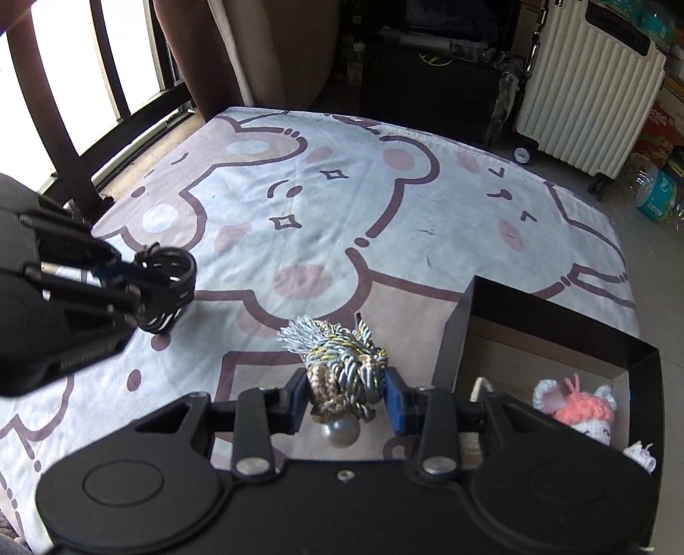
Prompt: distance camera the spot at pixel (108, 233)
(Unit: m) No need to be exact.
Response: 0.32 metres

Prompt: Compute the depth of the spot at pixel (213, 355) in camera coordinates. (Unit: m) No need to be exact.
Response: 0.24 metres

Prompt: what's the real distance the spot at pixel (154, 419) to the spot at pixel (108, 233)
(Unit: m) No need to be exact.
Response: 0.38 metres

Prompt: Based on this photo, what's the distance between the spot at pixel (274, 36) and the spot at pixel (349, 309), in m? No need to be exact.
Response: 0.51 metres

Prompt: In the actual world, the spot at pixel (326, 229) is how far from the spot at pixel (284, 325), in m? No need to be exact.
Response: 0.11 metres

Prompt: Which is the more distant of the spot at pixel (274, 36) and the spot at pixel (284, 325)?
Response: the spot at pixel (274, 36)

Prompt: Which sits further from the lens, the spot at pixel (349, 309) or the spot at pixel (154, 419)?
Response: the spot at pixel (349, 309)

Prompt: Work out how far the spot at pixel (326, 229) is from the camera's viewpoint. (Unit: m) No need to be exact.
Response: 0.31 metres

